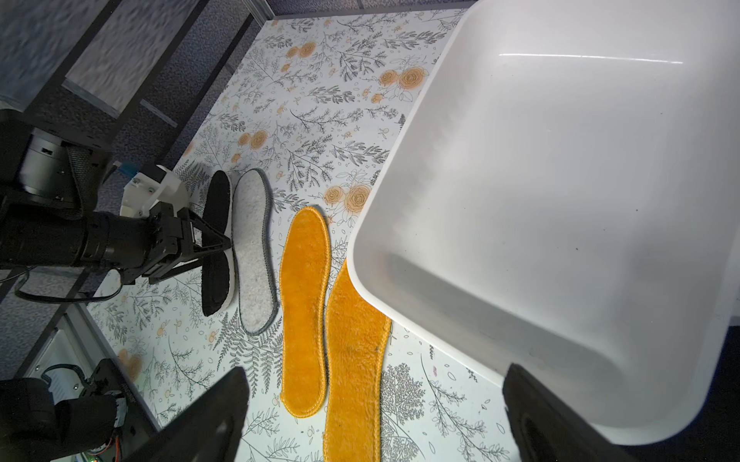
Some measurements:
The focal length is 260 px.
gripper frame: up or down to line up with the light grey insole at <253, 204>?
Go down.

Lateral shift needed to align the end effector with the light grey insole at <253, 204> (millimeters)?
It comes to 197 mm to the left.

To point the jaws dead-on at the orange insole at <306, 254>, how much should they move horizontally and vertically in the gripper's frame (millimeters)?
Move 90 mm to the left and 89 mm down.

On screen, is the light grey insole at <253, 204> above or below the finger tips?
In the frame, the light grey insole at <253, 204> is above the finger tips.

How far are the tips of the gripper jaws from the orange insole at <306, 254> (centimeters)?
Approximately 26.5 cm.

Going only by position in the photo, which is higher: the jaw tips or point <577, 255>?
In the photo, point <577, 255> appears higher than the jaw tips.

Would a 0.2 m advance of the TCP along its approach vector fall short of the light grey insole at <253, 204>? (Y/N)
Y

